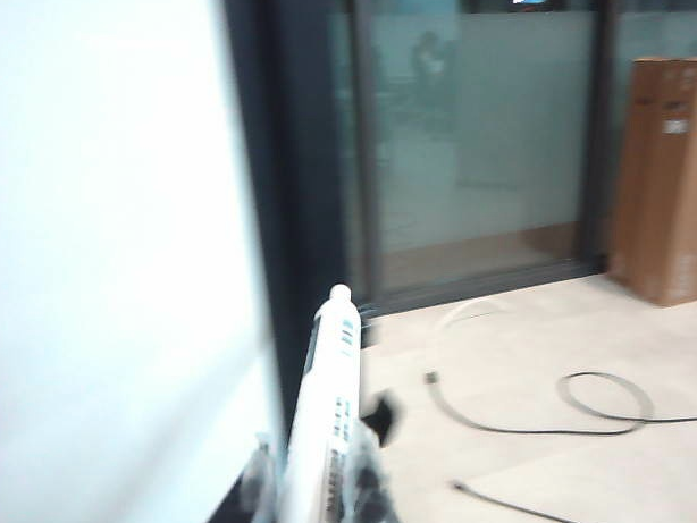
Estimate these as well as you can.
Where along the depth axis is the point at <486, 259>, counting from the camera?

Roughly 2.24 m.

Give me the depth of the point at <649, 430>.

Roughly 1.43 m.

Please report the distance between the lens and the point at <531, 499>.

Roughly 1.23 m.

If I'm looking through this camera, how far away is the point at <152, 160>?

Roughly 0.18 m.

